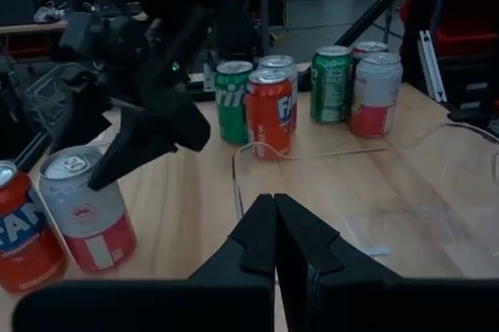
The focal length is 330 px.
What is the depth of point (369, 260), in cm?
6.3
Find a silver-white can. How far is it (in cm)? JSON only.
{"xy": [87, 209], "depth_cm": 29.2}
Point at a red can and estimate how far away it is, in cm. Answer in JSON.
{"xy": [3, 225], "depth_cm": 28.1}
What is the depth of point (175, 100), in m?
0.261
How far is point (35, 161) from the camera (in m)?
0.534
